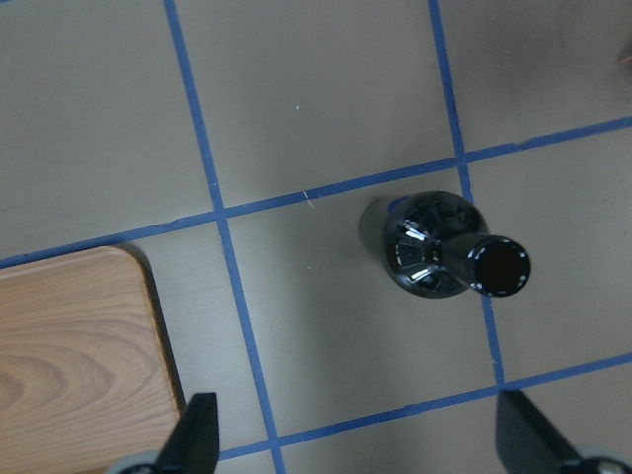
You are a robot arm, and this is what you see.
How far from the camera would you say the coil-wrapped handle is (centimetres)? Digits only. Coil-wrapped handle not visible.
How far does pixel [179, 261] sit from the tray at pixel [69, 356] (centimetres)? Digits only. 14.5
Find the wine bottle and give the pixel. [449, 259]
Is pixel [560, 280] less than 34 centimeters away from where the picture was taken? No.
